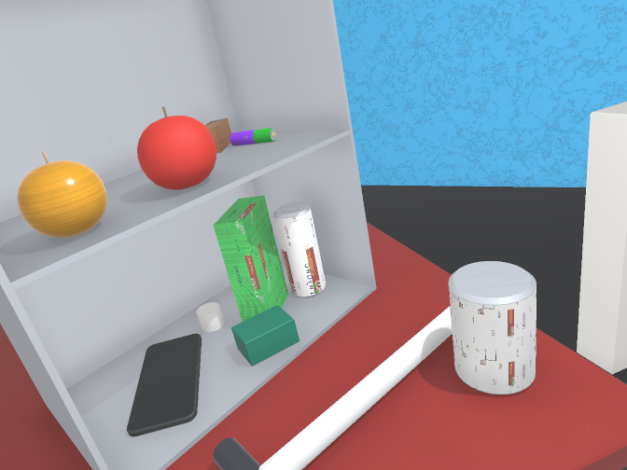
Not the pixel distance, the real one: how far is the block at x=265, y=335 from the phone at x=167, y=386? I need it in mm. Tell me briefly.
Just about 129 mm.
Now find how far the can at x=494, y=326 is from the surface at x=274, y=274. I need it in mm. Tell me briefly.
roughly 303 mm
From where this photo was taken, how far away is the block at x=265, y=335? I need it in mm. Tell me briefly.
Estimated at 522 mm.
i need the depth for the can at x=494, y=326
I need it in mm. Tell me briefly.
399 mm, roughly.
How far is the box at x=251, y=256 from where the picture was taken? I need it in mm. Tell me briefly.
Roughly 539 mm from the viewpoint.
